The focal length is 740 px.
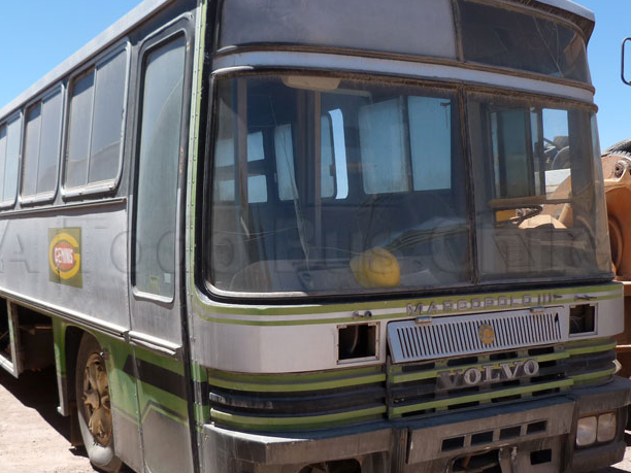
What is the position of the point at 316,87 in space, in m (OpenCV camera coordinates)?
(0.00, -0.72, 3.58)

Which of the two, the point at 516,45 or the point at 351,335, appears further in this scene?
the point at 516,45

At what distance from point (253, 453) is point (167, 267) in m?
1.09

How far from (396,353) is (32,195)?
14.0 feet

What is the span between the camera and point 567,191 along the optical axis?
4479 millimetres

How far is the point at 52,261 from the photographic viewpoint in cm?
584

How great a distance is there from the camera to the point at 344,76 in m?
3.62

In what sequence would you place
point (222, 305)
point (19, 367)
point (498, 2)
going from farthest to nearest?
point (19, 367), point (498, 2), point (222, 305)

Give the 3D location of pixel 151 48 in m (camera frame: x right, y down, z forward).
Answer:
(-0.95, -1.09, 4.28)

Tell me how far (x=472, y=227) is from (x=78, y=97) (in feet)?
10.7

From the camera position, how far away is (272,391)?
3.40 metres

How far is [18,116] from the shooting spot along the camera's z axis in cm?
741

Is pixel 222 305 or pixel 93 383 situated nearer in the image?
pixel 222 305

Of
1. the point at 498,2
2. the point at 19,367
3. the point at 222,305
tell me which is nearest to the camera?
the point at 222,305

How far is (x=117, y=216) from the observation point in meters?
4.55

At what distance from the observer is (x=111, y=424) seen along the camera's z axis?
16.5ft

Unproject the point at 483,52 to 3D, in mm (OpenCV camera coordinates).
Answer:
(908, -1001, 4070)

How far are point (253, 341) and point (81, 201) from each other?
2.40 metres

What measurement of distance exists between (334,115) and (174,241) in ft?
3.38

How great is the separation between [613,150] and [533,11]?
5.32m

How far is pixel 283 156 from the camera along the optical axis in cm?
351

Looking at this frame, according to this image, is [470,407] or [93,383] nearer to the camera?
[470,407]

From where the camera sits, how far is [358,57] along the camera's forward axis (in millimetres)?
3684
